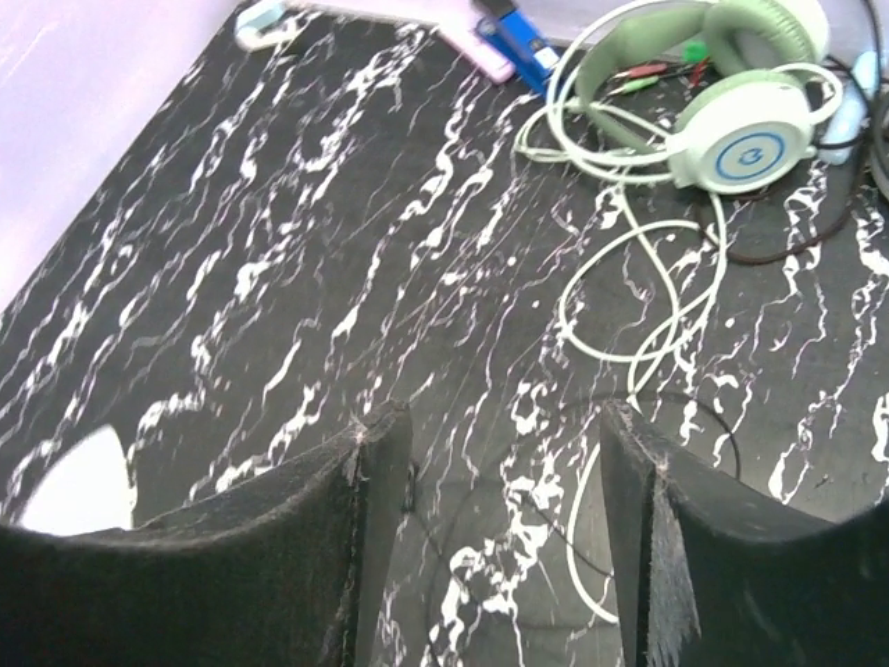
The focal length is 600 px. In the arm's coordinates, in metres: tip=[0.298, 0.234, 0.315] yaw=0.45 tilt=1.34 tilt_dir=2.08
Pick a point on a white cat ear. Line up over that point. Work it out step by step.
White cat ear: pixel (84, 485)
Where the gripper would land: (613, 555)
Gap right in the image ≈ -0.181 m
Gap up in the image ≈ 0.003 m
Image right, in the arm's axes = (cos(yaw), sin(yaw)) = (cos(0.45), sin(0.45)) = (0.900, 0.435)
Image up, in the arm's axes = (-sin(yaw), cos(yaw)) = (-0.435, 0.900)
Move = gap right * image right + gap up * image up = -0.181 * (0.900, 0.435) + 0.003 * (-0.435, 0.900) = (-0.164, -0.076) m
Goal = tip + move = (0.298, 0.234) + (-0.164, -0.076) = (0.134, 0.158) m
Length of the move = sqrt((-0.164)^2 + (-0.076)^2) = 0.181 m
Lined up before moving (within 0.02 m)? 0.181 >= 0.02, so no
